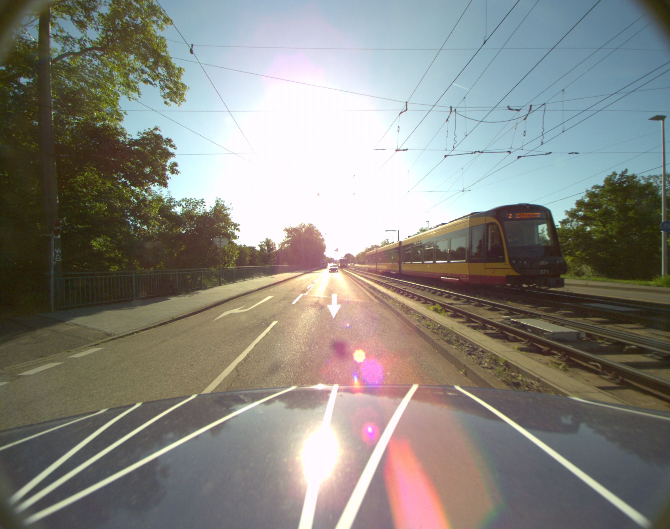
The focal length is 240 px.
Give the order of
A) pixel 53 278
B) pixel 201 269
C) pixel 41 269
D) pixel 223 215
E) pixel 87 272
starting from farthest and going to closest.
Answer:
pixel 223 215 → pixel 201 269 → pixel 87 272 → pixel 41 269 → pixel 53 278

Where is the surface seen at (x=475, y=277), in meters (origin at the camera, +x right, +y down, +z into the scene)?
(5.84, 0.43, 9.88)

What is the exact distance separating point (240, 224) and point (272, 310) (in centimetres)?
1505

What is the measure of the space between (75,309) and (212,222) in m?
10.1

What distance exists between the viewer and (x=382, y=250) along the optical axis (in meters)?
28.6

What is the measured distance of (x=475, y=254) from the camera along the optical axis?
406 inches

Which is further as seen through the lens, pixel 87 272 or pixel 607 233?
pixel 607 233

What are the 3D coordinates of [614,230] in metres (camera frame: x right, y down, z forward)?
(22.50, -2.95, 19.03)

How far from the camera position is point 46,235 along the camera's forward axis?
8.17 metres

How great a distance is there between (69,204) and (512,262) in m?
17.1

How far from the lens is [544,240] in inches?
367

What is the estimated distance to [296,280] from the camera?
24144 mm

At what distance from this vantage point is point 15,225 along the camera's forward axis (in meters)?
8.45

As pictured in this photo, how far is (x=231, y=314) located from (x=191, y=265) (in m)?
10.1

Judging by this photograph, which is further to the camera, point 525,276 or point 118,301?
point 118,301

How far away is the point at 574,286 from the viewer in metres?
6.91

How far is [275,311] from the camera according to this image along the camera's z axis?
8697 mm

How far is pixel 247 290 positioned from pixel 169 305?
5098 millimetres

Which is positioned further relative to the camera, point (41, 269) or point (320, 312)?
point (41, 269)

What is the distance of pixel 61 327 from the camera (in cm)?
661

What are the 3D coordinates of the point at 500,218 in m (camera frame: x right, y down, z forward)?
(5.99, -1.78, 8.58)

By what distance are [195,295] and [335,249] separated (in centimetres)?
6131

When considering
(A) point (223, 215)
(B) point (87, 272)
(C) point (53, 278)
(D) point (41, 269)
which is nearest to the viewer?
(C) point (53, 278)
